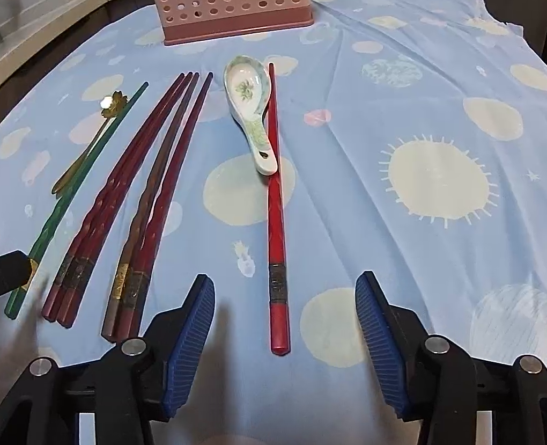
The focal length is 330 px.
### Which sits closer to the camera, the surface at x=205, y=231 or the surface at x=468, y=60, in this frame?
the surface at x=205, y=231

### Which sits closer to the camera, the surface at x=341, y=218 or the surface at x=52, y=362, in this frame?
the surface at x=52, y=362

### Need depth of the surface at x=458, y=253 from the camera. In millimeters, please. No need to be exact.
~139 millimetres

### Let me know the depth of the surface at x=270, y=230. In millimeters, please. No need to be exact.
~161 millimetres

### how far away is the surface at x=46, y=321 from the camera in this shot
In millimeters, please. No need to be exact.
~144 millimetres

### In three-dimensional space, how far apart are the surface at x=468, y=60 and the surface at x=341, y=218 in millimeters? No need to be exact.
~233 millimetres

